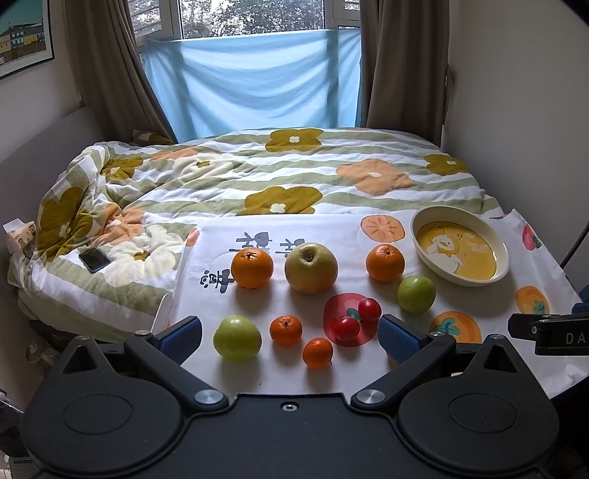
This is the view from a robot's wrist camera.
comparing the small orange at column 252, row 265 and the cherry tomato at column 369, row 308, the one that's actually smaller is the cherry tomato.
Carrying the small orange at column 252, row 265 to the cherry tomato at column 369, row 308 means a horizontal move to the right in the frame.
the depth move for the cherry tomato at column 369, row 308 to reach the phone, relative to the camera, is farther
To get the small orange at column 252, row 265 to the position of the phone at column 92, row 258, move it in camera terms 0.609 m left, 0.004 m up and 0.370 m forward.
